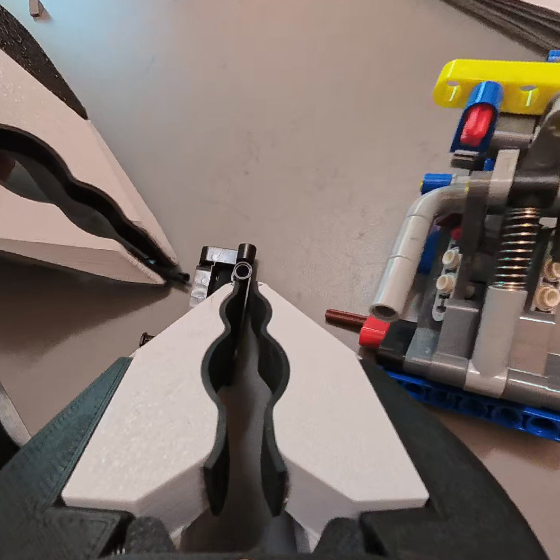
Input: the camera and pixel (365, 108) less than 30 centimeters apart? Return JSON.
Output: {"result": true}
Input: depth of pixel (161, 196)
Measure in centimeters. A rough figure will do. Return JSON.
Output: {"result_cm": 19}
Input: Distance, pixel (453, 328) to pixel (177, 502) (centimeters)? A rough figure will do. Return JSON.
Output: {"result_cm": 8}
